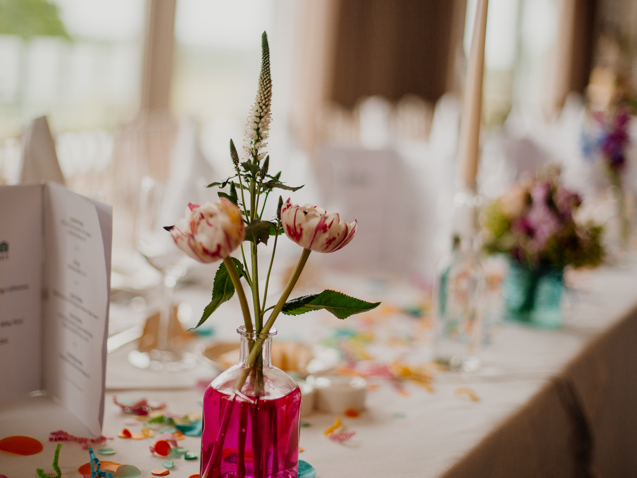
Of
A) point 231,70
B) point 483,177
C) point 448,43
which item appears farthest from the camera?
point 448,43

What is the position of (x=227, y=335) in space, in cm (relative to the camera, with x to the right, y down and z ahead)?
(-17, 18, 113)

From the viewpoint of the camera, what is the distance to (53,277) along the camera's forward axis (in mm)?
793

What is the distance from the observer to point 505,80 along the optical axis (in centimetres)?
726

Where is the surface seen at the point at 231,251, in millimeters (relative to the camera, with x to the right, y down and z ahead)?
(-73, 11, 521)

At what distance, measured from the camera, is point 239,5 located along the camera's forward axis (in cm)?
450

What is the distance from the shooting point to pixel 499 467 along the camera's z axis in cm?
83

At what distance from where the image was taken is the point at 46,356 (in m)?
0.82

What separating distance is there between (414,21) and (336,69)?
39.4 inches

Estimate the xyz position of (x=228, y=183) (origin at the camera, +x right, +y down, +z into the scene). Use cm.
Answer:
(-8, -5, 59)

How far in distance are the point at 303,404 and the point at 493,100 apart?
273 inches

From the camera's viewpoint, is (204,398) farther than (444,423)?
No

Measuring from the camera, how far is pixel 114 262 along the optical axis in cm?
143

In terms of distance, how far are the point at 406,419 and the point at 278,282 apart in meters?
0.57

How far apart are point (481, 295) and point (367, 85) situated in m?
4.47

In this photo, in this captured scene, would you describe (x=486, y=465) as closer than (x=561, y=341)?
Yes

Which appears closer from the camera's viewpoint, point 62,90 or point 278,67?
point 62,90

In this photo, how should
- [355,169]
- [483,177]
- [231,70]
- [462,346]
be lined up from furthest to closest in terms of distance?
[231,70], [483,177], [355,169], [462,346]

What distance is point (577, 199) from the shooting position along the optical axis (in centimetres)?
128

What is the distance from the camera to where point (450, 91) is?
19.7ft

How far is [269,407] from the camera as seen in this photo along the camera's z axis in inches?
23.2

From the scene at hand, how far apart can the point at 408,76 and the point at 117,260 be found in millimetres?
4670

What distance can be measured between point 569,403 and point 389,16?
16.1 ft
